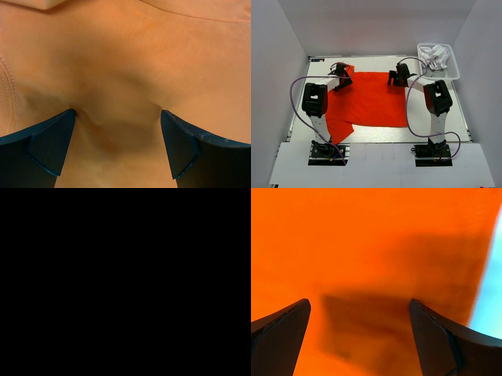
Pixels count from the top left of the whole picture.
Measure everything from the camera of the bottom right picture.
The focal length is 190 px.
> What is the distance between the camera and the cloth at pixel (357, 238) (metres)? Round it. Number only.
0.15
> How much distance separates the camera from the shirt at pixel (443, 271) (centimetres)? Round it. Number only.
14
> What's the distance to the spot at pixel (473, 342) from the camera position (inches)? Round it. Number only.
3
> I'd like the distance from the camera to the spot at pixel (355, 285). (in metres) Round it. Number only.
0.15
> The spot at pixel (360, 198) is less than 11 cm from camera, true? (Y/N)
N.
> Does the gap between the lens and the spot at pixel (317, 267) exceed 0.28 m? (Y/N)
N.
